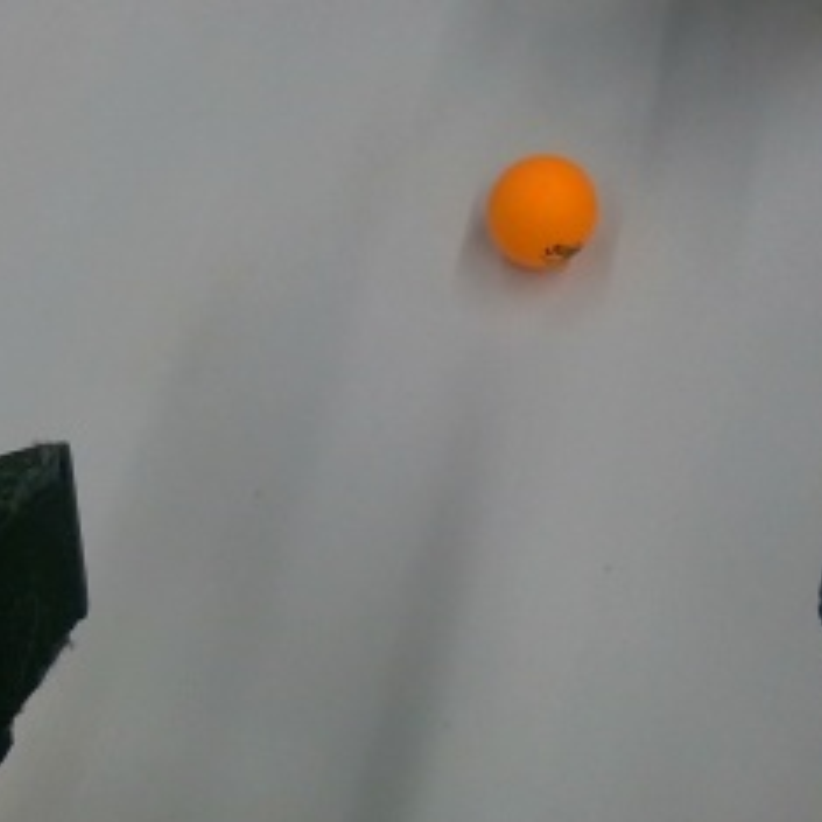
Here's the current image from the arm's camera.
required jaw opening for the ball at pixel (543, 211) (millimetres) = 41
